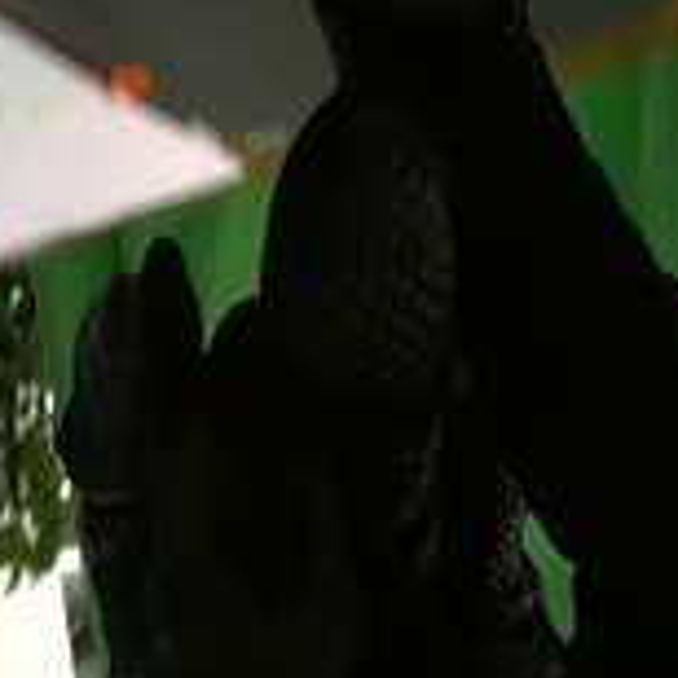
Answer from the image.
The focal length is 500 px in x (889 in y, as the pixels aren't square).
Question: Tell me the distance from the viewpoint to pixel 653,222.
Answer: Close to 118.5cm.

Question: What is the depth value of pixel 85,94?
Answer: I'd estimate 19.3cm.

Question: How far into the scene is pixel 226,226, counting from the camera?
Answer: That's 139.6cm.

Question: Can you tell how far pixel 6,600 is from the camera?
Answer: It's about 291.1cm away.

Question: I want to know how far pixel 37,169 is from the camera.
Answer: Close to 25.2cm.

